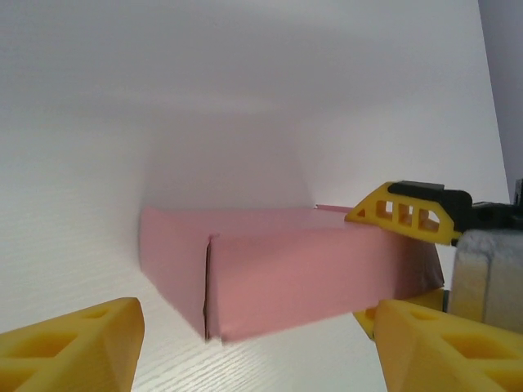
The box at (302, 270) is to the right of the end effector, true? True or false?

True.

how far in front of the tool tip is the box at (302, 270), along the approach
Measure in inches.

Still 1.7 inches.

